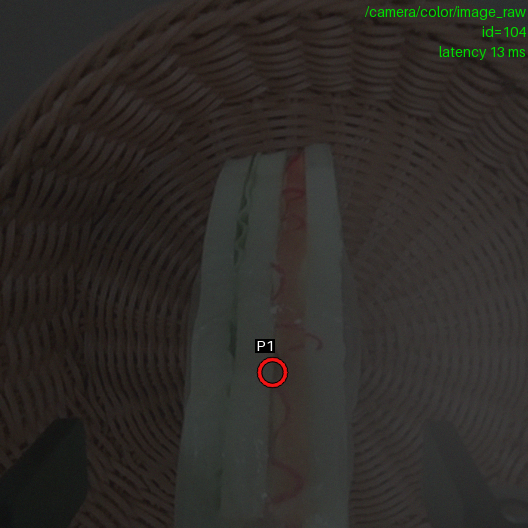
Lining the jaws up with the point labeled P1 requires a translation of 0.4 cm to the right and 1.2 cm up.
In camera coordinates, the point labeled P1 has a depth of 17.5 cm.
